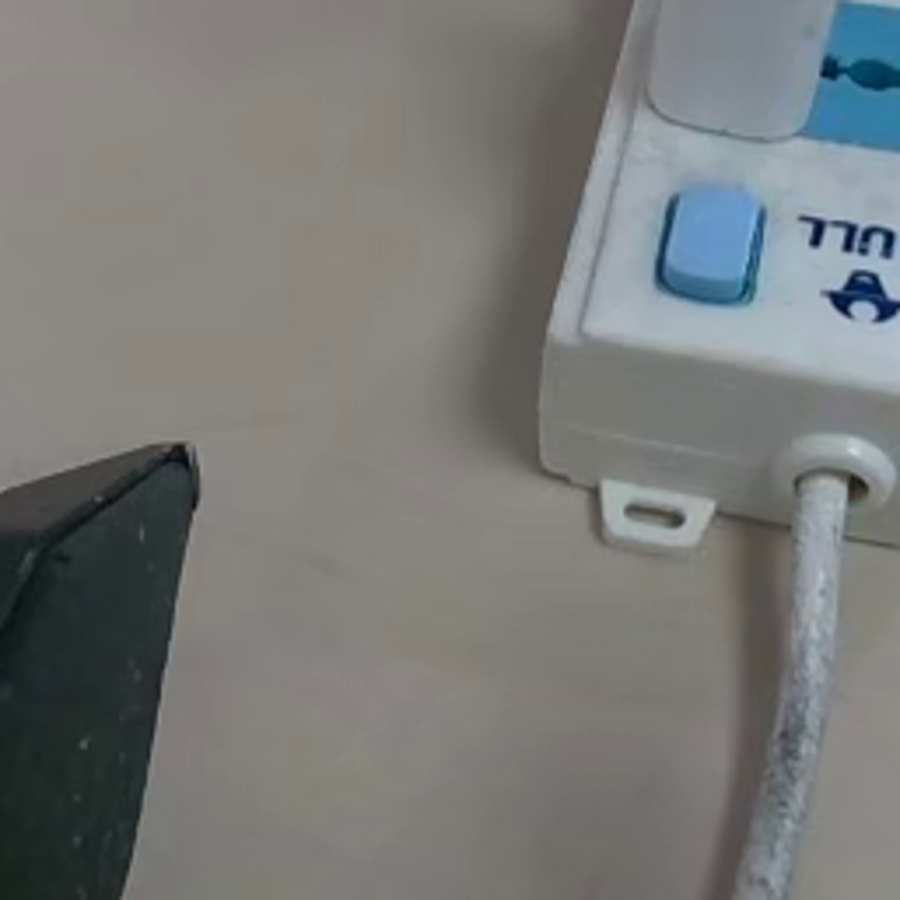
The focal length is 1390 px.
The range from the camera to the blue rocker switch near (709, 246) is 17.5 cm.
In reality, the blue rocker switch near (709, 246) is 1.2 cm wide.
